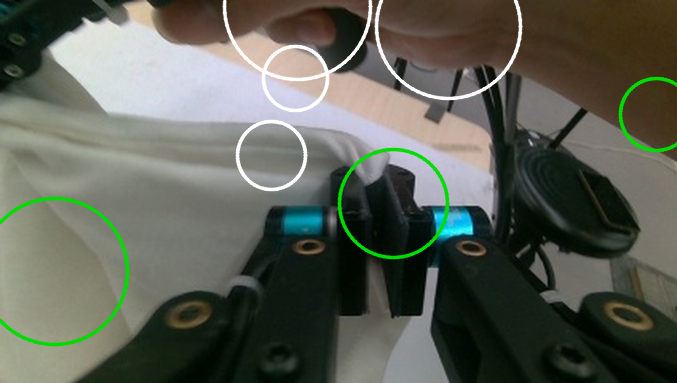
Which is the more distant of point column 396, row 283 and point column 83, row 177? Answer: It would be point column 83, row 177.
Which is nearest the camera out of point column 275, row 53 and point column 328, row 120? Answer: That would be point column 328, row 120.
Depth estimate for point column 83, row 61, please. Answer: 32.7 centimetres or so.
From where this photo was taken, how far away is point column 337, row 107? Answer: Roughly 37.3 centimetres from the viewpoint.
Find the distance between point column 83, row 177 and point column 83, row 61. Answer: I get 25.1 centimetres.
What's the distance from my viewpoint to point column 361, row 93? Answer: Point column 361, row 93 sits about 42.0 centimetres away.
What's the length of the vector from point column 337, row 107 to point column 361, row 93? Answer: Estimated: 6.2 centimetres.
